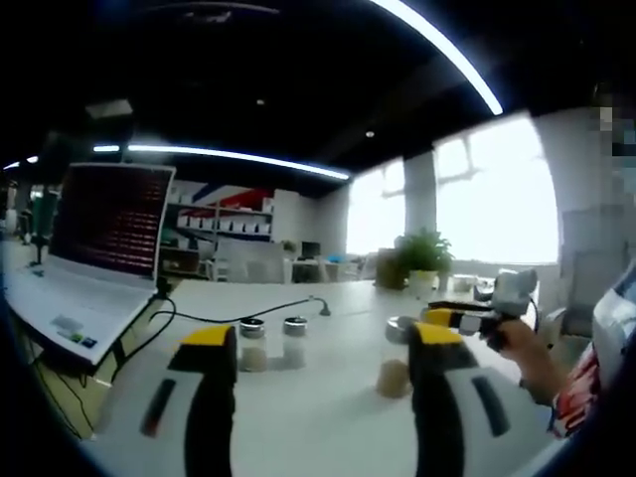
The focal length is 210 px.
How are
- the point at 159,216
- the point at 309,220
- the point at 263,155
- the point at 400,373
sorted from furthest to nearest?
the point at 309,220 > the point at 263,155 > the point at 159,216 > the point at 400,373

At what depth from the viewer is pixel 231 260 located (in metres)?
1.396

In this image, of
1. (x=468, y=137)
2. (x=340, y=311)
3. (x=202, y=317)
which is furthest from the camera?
(x=468, y=137)

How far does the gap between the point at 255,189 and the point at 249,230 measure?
1.111 m

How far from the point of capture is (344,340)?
466 mm

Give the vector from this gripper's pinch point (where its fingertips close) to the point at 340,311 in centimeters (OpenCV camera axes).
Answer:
(6.5, 22.2, 59.1)

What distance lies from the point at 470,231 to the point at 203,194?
217.25 inches

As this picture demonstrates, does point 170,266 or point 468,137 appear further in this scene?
point 170,266

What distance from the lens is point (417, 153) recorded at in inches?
113.96

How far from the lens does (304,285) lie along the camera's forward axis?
1.189 meters

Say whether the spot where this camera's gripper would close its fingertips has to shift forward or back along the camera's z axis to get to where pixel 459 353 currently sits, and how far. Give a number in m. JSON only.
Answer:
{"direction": "back", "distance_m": 0.061}

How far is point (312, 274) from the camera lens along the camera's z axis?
3.232 m

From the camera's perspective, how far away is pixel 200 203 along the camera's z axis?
4.487 metres

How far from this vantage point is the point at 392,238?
11.164 feet

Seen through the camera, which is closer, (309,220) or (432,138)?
(432,138)

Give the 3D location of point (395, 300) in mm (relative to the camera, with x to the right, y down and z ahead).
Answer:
(337, 301, 900)

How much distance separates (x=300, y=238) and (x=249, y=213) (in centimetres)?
146.7

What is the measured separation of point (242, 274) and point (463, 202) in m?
2.630

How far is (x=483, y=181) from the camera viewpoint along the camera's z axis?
1.933 m

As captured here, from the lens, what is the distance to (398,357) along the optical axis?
0.779 feet

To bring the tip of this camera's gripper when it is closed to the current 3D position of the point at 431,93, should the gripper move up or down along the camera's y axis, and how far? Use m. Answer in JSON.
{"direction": "up", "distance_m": 1.700}

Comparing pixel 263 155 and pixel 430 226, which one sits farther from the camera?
pixel 263 155

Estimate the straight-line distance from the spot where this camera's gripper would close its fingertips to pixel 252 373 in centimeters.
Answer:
27.3

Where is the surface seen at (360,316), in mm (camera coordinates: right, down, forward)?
(127, 275, 667)

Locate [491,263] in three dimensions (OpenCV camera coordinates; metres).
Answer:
(1.889, 0.309, 1.750)

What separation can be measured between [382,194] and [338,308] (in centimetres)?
330.1

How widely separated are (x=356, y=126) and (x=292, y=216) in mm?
3161
